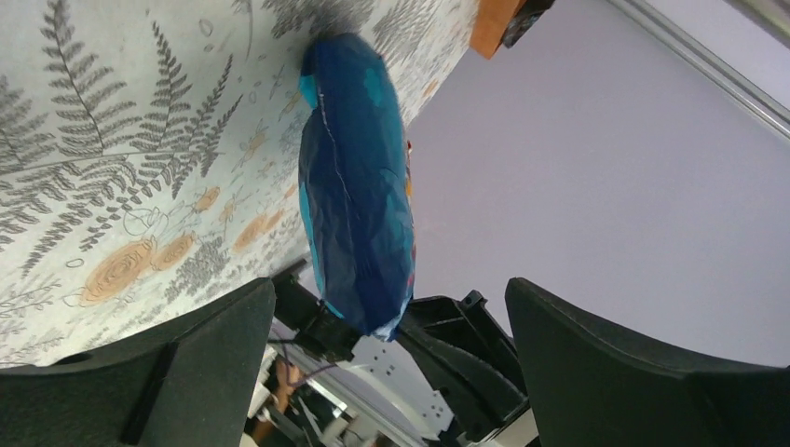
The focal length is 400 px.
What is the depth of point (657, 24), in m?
0.77
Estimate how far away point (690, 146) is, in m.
0.81
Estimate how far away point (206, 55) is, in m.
0.15
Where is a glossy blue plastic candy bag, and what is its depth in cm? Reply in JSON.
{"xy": [355, 183], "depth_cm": 16.7}
